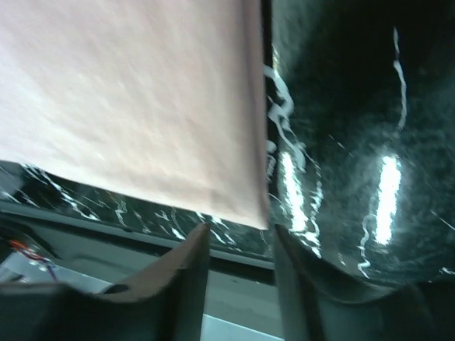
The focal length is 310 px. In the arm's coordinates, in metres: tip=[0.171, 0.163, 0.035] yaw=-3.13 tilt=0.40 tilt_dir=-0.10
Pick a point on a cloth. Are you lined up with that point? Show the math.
Cloth: pixel (131, 97)
Spot straight below the gripper: (261, 189)
Offset right in the picture ≈ -0.055 m
Offset up in the picture ≈ 0.054 m
Picture right, in the arm's axes = (cos(yaw), sin(yaw)) = (cos(-3.13), sin(-3.13)) = (-1.000, -0.012)
Picture up, in the arm's axes = (-sin(yaw), cos(yaw)) = (0.012, -1.000)
Move = offset right * picture right + offset up * picture up = -0.055 * (-1.000, -0.012) + 0.054 * (0.012, -1.000) = (0.056, -0.053) m
Goal = tip + move = (0.171, 0.163) + (0.056, -0.053) = (0.227, 0.110) m
Distance to move = sqrt(0.056^2 + (-0.053)^2) = 0.077 m
Lined up (within 0.02 m)? 0.077 >= 0.02, so no
